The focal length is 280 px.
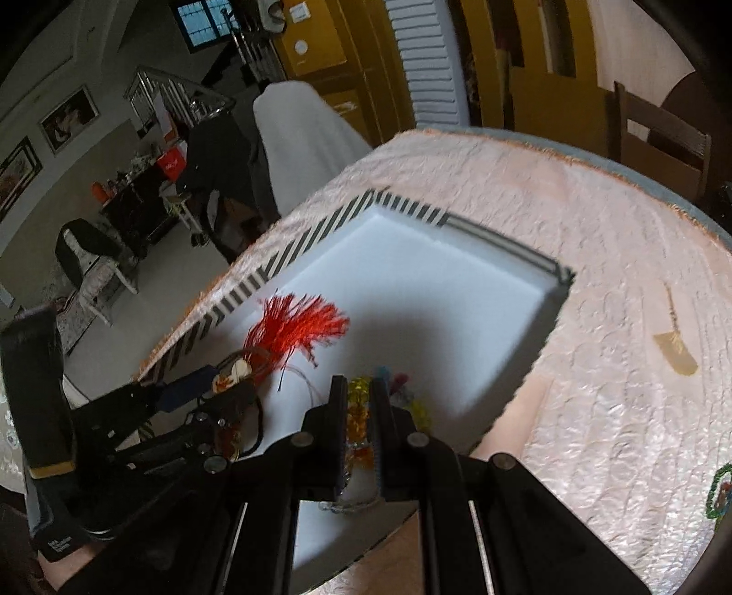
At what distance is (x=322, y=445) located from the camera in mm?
78

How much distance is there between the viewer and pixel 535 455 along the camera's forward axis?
0.431 feet

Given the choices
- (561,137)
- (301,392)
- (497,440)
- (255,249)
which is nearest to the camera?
(497,440)

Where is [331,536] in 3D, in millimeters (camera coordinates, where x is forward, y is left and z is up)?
(133, 14, -138)

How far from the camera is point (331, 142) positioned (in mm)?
724

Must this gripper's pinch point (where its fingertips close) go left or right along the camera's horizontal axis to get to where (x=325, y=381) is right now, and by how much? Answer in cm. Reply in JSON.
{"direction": "left", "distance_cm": 2.2}

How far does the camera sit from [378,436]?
0.271 ft

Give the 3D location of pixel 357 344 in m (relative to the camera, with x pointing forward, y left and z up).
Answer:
(0.215, -0.003, -0.024)

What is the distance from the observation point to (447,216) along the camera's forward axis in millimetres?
232

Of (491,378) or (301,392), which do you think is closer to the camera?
(491,378)

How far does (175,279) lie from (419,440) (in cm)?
236.3

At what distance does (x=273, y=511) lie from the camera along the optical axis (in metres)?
0.05

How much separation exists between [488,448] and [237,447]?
177 millimetres

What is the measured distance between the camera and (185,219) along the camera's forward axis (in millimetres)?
2353

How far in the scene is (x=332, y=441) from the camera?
8.0 cm

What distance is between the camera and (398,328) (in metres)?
0.21

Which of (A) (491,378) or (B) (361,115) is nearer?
(A) (491,378)

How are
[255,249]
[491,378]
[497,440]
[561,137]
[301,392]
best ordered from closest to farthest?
[497,440], [491,378], [301,392], [255,249], [561,137]

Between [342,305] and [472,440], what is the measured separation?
15.1 centimetres

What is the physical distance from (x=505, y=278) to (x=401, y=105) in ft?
3.30

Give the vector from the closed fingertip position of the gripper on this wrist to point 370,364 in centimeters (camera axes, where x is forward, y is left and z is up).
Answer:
(7.2, -1.1, -0.1)

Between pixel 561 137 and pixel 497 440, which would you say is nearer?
pixel 497 440

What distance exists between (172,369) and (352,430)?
0.20 metres

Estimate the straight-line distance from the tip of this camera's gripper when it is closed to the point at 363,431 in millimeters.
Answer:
23

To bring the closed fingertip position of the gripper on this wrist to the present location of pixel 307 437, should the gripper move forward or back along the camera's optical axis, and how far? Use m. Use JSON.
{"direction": "back", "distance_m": 0.051}

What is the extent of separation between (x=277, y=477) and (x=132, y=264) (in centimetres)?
339.5

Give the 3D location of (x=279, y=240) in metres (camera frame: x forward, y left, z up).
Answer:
(0.337, 0.093, 0.092)
